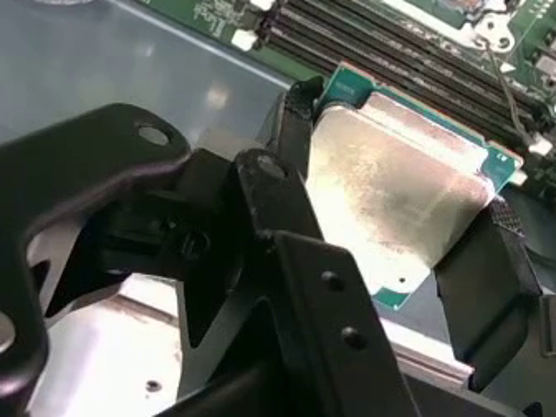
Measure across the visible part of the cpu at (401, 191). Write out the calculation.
Actual size ≈ 4.3 cm
Edges: (315, 117), (457, 239)
Size in pixels = √((457 - 315)² + (239 - 117)²) = 187 px
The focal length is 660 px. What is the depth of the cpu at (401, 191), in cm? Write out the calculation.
Distance from the camera = focal length · actual size / size in pixels = 660 · 4.3 / 187 = 15.2 cm
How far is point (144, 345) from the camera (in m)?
0.426
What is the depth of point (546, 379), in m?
0.101
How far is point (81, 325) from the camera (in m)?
0.415
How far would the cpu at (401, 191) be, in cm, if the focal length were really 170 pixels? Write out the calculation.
Distance from the camera = focal length · actual size / size in pixels = 170 · 4.3 / 187 = 3.9 cm
